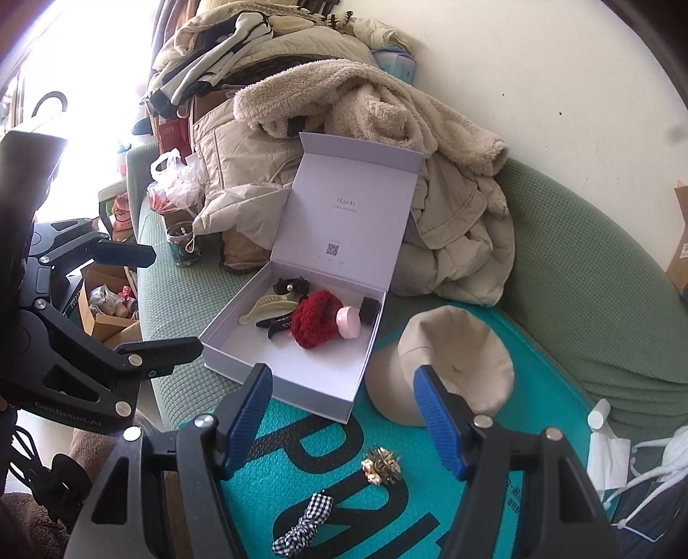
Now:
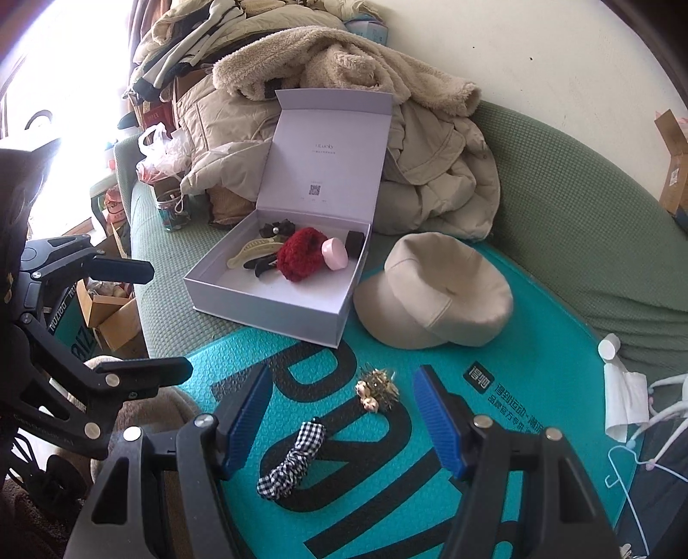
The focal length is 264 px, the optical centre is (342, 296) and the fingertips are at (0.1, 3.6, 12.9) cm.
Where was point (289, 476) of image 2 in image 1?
[301, 540]
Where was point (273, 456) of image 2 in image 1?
[285, 519]
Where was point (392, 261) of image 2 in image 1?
[406, 344]
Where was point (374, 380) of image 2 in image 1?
[380, 461]
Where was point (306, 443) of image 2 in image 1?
[317, 514]
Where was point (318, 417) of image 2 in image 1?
[326, 488]
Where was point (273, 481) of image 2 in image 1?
[287, 545]
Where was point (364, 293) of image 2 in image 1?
[375, 370]
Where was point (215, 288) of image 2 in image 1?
[229, 357]
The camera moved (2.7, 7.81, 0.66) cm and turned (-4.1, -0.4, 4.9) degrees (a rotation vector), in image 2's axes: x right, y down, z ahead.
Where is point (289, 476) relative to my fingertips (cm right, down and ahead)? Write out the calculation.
Match in image 1: (301, 540)
Lens distortion: too large to triangulate
Estimated depth ~ 18.7 cm
Right of the camera ~ -4.6 cm
Down from the camera ~ 15.6 cm
From the fingertips = (right, down, depth) - fingertips = (-4.6, 15.6, 18.7) - (0.1, 3.6, 12.9) = (-4.7, 12.0, 5.8) cm
Between the fingers? no
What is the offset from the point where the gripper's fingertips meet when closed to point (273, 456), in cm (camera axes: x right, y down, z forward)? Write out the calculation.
Match in image 1: (285, 519)
Lens distortion: too large to triangulate
Estimated depth ~ 22.1 cm
Right of the camera ~ -6.9 cm
Down from the camera ~ 15.9 cm
From the fingertips = (right, down, depth) - fingertips = (-6.9, 15.9, 22.1) - (0.1, 3.6, 12.9) = (-7.0, 12.3, 9.2) cm
Between the fingers? no
